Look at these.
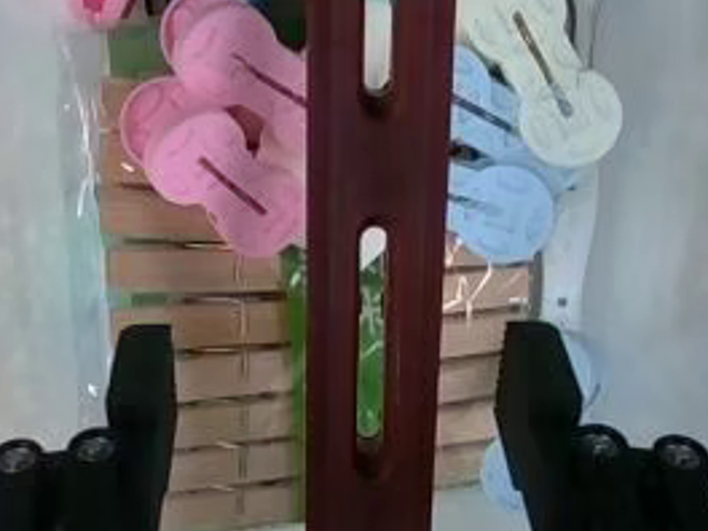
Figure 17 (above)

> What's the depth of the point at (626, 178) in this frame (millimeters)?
around 314mm
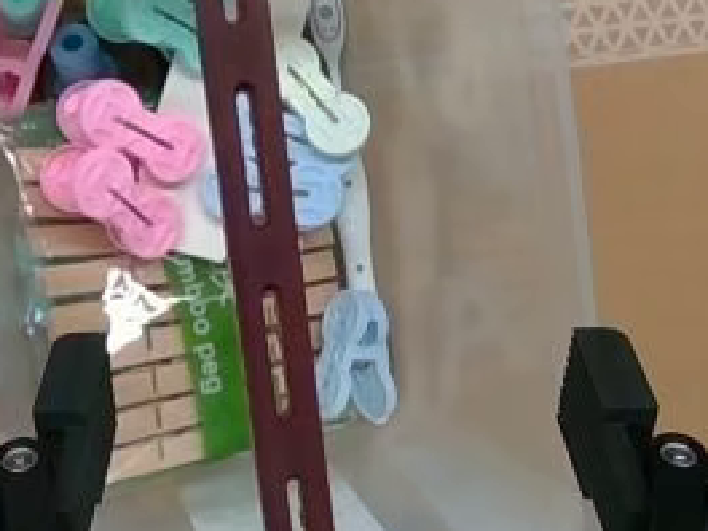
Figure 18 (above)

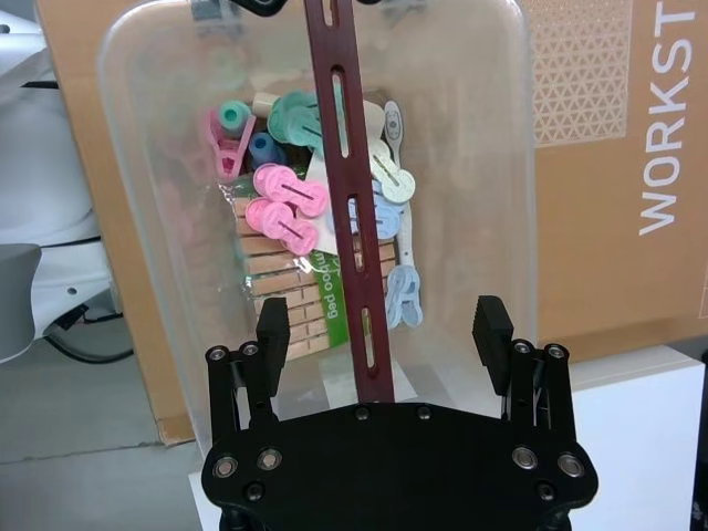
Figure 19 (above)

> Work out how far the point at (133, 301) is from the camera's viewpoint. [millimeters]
around 358mm
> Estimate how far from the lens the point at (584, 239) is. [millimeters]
around 413mm
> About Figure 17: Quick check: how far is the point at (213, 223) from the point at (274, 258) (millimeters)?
around 20mm
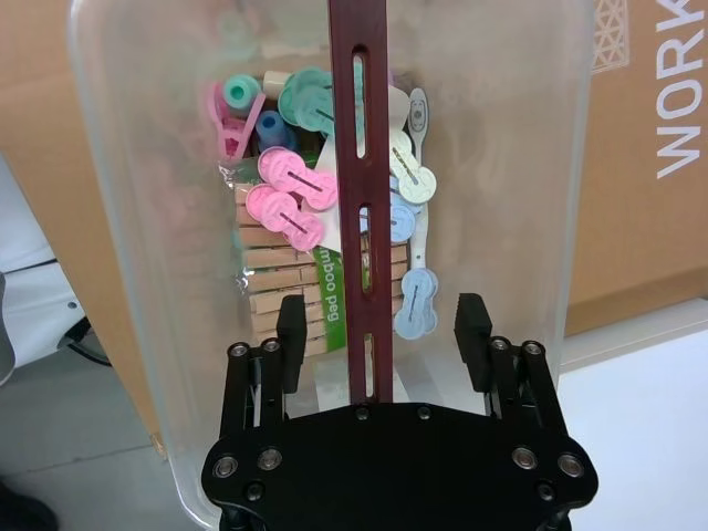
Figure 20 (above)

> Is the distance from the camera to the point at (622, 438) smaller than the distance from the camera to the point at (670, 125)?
no
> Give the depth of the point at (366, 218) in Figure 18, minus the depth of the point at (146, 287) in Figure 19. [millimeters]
69mm
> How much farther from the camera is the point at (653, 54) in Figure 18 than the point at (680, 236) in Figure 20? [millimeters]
102mm
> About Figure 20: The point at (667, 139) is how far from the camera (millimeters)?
around 352mm
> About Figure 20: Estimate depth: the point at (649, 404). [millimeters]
around 392mm
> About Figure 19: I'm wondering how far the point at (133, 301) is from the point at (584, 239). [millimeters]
around 412mm
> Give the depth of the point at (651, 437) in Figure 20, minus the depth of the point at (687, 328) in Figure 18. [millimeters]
-101mm
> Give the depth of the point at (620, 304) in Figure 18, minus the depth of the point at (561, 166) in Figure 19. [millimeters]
106mm
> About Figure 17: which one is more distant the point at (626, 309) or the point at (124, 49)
the point at (626, 309)
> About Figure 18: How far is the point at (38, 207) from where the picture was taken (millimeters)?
around 379mm
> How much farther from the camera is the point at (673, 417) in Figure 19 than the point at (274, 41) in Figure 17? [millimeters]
183mm
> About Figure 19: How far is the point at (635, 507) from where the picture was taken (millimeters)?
around 466mm
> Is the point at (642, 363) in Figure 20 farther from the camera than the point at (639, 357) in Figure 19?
no
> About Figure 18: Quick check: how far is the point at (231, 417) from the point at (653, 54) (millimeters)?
around 249mm
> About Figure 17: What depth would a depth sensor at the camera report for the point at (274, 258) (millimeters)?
around 285mm
